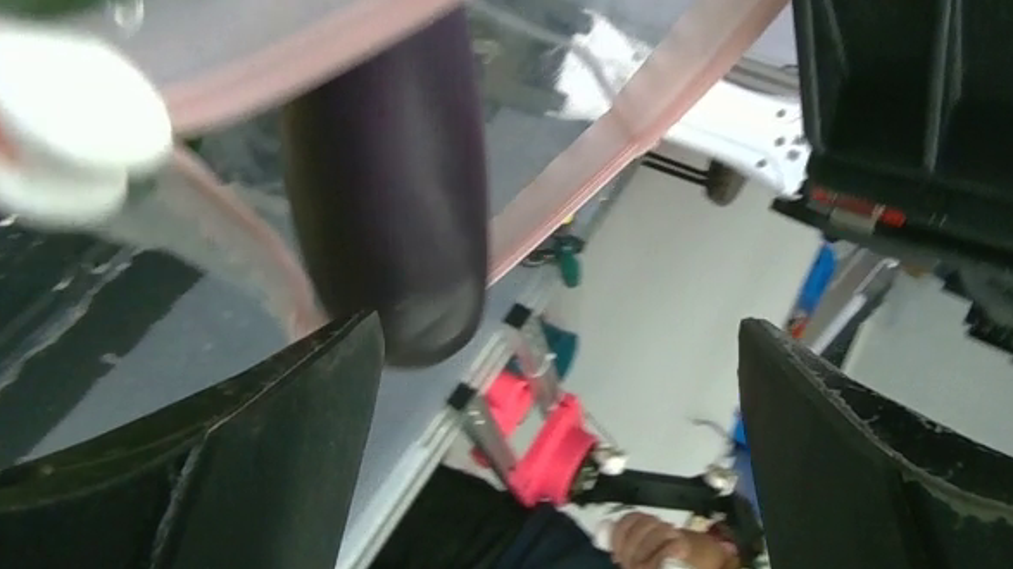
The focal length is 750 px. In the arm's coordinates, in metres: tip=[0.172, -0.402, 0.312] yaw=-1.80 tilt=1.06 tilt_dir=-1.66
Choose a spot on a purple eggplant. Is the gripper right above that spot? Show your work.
Purple eggplant: pixel (380, 183)
Where the gripper would land: (428, 266)
Offset right in the image ≈ -0.002 m
Offset up in the image ≈ 0.020 m
Image right, in the arm's axes = (cos(yaw), sin(yaw)) = (cos(-1.80), sin(-1.80)) = (-0.227, -0.974)
Image up, in the arm's axes = (-sin(yaw), cos(yaw)) = (0.974, -0.227)
Move = offset right · image right + offset up · image up = -0.002 · (-0.227, -0.974) + 0.020 · (0.974, -0.227) = (0.020, -0.003) m
Target = tip + move = (0.172, -0.402) + (0.020, -0.003) = (0.192, -0.405) m
Length of the move = √(0.020² + (-0.003)²) = 0.02022 m
Lined up (within 0.02 m)? 0.02022 ≥ 0.02, so no
